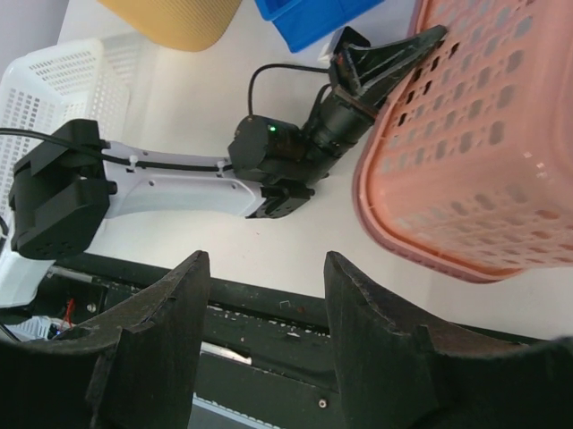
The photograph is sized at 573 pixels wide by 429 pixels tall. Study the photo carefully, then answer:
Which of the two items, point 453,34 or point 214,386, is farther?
point 214,386

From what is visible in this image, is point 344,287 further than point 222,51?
No

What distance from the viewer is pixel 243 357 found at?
0.492 m

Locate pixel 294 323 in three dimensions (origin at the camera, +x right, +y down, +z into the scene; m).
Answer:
(0.009, 0.136, 0.480)

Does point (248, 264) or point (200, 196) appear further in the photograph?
point (248, 264)

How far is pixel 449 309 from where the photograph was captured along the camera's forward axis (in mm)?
414

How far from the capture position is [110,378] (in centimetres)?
5.5

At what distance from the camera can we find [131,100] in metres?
0.681

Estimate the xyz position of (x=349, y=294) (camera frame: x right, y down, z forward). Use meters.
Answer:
(0.017, 0.022, 0.108)

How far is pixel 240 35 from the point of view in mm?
610

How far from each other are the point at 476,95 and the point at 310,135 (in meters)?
0.185

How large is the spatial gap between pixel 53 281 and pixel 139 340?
66.8cm

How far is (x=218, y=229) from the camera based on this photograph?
0.551 metres

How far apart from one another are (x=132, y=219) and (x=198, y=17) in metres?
0.333

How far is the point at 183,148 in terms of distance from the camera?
0.608m

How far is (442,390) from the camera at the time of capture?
0.178 feet

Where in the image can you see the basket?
[516,151]

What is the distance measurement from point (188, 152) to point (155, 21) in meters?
0.200
